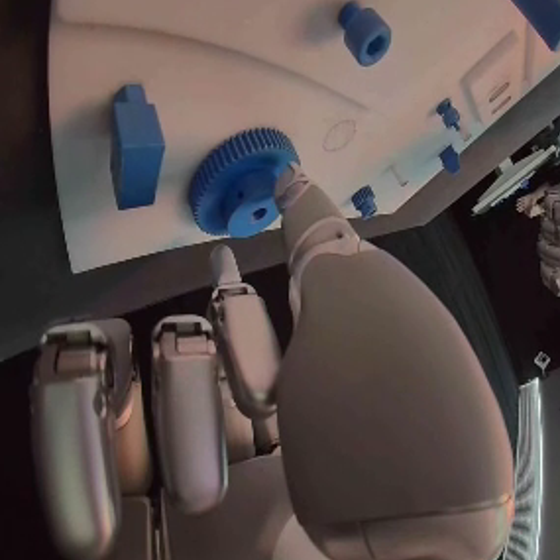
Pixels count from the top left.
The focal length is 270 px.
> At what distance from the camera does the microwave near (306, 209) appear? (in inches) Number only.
not in the image
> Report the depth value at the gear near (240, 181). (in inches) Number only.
4.7
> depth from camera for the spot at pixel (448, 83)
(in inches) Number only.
5.6
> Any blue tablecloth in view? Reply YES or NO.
NO
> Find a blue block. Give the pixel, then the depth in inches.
(134, 148), 2.3 in
